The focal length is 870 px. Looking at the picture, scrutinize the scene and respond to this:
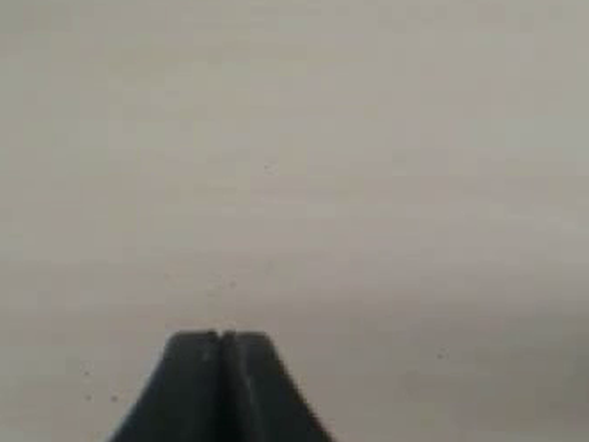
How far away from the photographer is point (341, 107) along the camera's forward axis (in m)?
0.49

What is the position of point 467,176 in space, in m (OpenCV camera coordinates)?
(0.086, -0.023, 0.446)

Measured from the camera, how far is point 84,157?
1.478 ft

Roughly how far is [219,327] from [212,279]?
0.03 meters

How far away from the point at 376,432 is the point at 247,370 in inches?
9.13

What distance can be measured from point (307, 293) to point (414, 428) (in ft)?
0.25

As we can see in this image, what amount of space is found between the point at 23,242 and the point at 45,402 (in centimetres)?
9.5

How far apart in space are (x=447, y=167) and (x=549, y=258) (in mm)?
75

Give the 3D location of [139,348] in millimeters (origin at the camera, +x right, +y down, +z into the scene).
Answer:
(-63, 51, 351)

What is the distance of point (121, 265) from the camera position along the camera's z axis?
0.39 meters

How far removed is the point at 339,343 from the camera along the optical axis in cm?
35.7

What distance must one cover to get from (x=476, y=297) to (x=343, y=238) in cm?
6.4

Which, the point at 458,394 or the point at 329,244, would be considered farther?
the point at 329,244

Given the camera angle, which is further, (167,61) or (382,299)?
(167,61)

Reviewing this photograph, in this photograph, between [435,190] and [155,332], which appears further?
[435,190]

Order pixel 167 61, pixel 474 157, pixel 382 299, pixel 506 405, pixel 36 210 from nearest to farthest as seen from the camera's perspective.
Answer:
pixel 506 405
pixel 382 299
pixel 36 210
pixel 474 157
pixel 167 61

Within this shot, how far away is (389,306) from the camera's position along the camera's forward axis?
0.38 meters

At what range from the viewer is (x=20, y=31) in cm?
55.6

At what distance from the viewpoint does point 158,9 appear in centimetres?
58.4

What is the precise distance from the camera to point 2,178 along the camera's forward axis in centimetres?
43.4

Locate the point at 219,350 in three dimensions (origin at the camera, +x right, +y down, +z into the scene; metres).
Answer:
(-0.009, 0.016, 0.110)

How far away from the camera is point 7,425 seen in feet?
1.05

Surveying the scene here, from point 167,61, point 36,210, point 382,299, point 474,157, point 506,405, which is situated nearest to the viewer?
point 506,405
